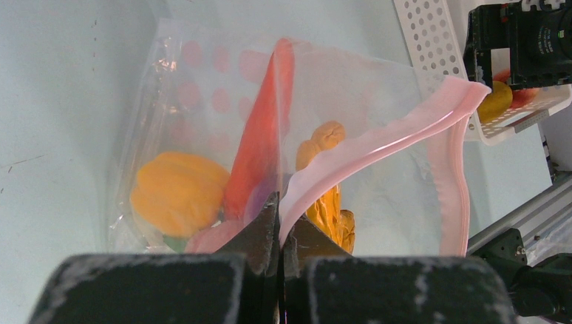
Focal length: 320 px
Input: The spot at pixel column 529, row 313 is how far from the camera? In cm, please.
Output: The depth is 39.8 cm.
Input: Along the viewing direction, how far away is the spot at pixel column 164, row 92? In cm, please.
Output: It's roughly 33.2 cm from the lens.
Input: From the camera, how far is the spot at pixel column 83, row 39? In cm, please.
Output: The spot at pixel column 83, row 39 sits about 30.4 cm away.
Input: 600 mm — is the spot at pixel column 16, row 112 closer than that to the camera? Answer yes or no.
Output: Yes
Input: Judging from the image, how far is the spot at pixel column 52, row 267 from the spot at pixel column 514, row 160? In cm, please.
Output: Somewhere around 66.5 cm.
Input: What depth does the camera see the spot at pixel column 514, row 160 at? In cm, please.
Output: The spot at pixel column 514, row 160 sits about 54.0 cm away.
